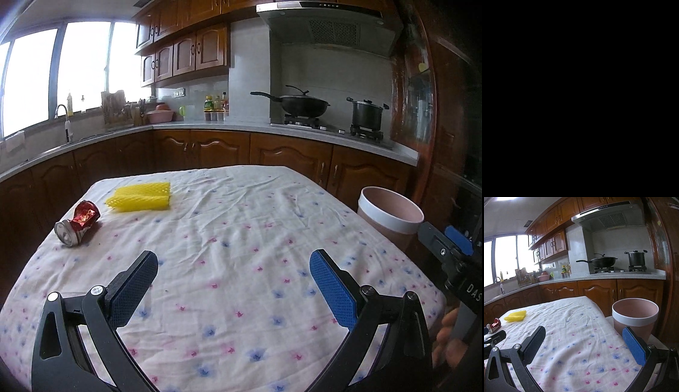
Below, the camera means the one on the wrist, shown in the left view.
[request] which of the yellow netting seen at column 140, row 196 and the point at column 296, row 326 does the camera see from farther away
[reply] The yellow netting seen at column 140, row 196
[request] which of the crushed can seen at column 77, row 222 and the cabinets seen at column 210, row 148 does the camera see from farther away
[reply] The cabinets
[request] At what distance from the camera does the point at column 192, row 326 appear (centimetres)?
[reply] 15.1 cm
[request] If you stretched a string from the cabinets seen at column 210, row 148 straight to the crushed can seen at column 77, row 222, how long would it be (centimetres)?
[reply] 102.2 cm
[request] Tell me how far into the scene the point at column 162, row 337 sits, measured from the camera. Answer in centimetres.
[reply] 13.5 cm
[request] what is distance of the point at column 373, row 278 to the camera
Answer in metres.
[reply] 0.183 m
